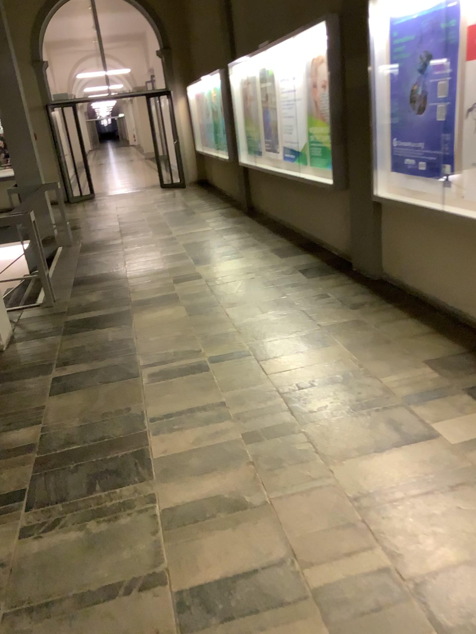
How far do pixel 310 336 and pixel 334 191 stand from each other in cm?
186

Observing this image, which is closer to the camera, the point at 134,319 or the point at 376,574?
the point at 376,574

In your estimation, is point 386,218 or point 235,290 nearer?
point 386,218

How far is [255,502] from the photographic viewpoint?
7.16 feet

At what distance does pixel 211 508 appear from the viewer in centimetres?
219

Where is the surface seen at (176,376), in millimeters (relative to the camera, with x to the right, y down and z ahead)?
(-391, 427, 3371)

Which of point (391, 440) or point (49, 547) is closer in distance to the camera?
point (49, 547)

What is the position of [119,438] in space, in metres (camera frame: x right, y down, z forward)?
(-0.62, 0.68, 2.77)

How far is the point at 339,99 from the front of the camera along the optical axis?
15.0 feet

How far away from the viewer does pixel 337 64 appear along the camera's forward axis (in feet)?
14.8

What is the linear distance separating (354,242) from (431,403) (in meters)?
2.36

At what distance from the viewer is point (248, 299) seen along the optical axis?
4.57 meters

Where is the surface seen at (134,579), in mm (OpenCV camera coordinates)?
(-370, 968, 1882)

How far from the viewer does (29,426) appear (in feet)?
9.84

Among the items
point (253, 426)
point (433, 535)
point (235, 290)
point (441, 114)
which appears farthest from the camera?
point (235, 290)

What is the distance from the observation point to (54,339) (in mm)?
4203

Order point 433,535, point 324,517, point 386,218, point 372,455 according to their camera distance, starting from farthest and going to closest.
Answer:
1. point 386,218
2. point 372,455
3. point 324,517
4. point 433,535

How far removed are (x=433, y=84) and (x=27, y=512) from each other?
3.35 meters

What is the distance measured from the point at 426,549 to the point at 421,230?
2.59 meters

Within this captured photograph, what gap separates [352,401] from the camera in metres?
2.85

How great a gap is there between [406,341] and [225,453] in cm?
156

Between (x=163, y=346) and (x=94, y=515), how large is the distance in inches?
67.4

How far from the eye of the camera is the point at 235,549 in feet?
6.42
